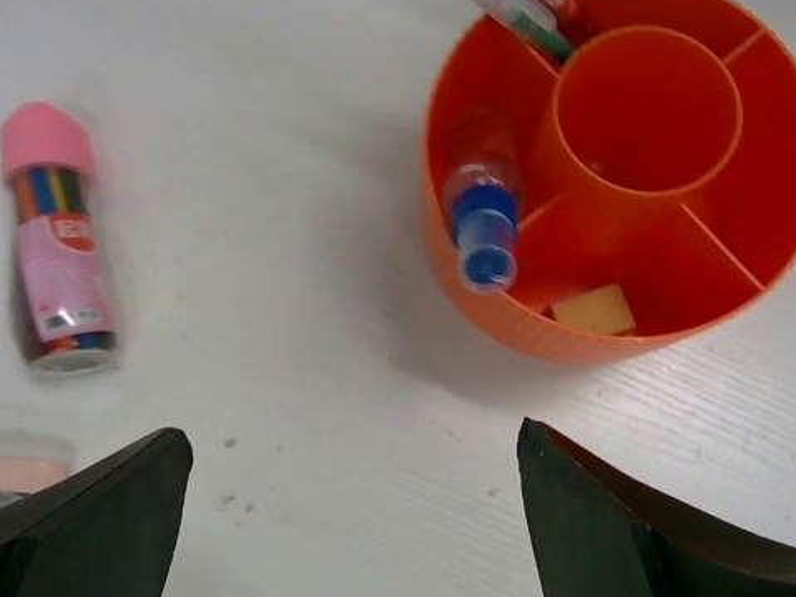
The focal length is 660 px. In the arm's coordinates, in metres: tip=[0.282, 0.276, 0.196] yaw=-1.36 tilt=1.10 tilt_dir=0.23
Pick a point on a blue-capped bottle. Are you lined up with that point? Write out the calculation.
Blue-capped bottle: at (481, 192)
Spot straight below the gripper: (377, 473)
Gap right in the picture ~ 0.038 m
Gap up in the picture ~ 0.084 m
Picture right, in the arm's axes = (cos(yaw), sin(yaw)) = (cos(-1.36), sin(-1.36)) = (0.209, -0.978)
Picture up, in the arm's axes = (-sin(yaw), cos(yaw)) = (0.978, 0.209)
Move = gap right * picture right + gap up * picture up = 0.038 * (0.209, -0.978) + 0.084 * (0.978, 0.209) = (0.090, -0.020) m
Goal = tip + move = (0.282, 0.276) + (0.090, -0.020) = (0.372, 0.256) m
Distance to move = sqrt(0.090**2 + (-0.020)**2) = 0.092 m
Lined up (within 0.02 m)? 0.092 >= 0.02, so no
